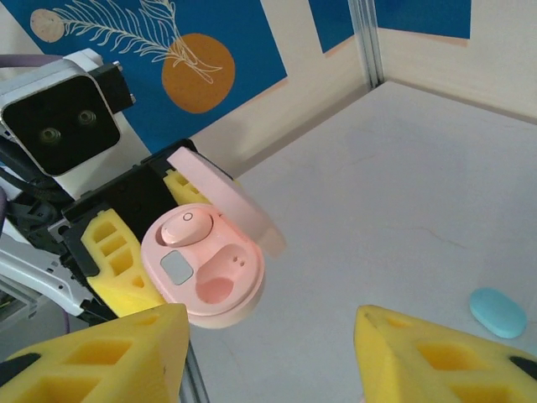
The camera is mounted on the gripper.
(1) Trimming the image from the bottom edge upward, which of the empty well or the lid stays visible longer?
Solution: the lid
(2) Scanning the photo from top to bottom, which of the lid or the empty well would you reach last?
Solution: the empty well
